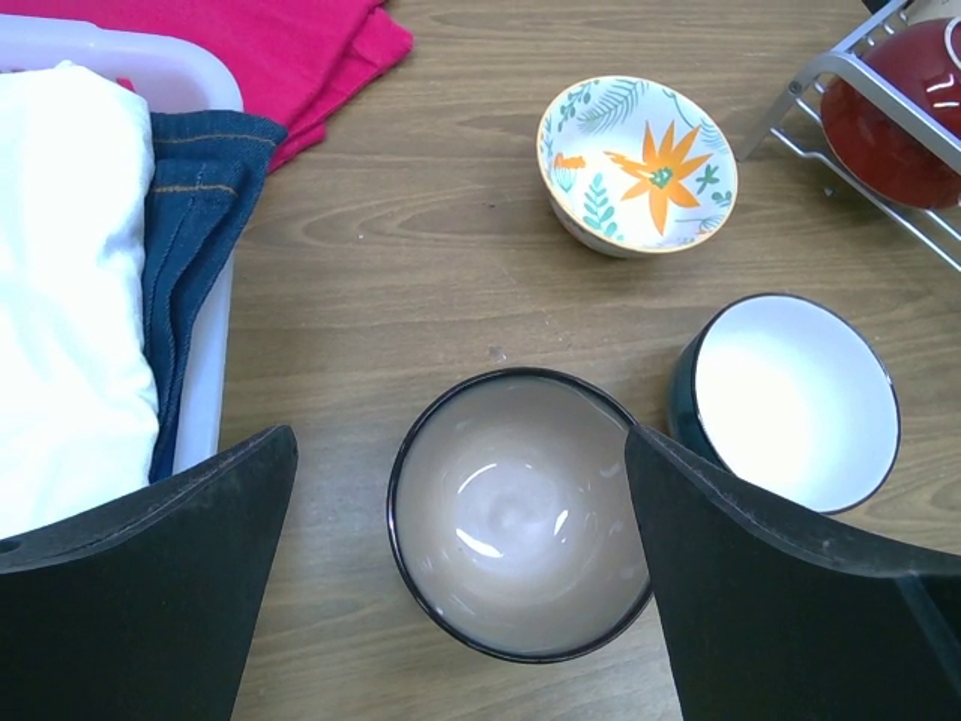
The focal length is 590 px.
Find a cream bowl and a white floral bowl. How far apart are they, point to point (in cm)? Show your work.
Cream bowl: at (515, 539), depth ~ 30.2 cm
White floral bowl: at (638, 168), depth ~ 38.2 cm
Difference across the image ~ 23.4 cm
Depth difference = 38.2 - 30.2 = 8.0 cm
Straight-line distance = sqrt(difference across the image**2 + depth difference**2) = sqrt(23.4**2 + 8.0**2) = 24.7 cm
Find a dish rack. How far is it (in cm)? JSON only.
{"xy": [936, 224], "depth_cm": 42.3}
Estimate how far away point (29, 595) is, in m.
0.064
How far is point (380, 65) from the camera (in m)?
0.384
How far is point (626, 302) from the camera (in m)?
0.365
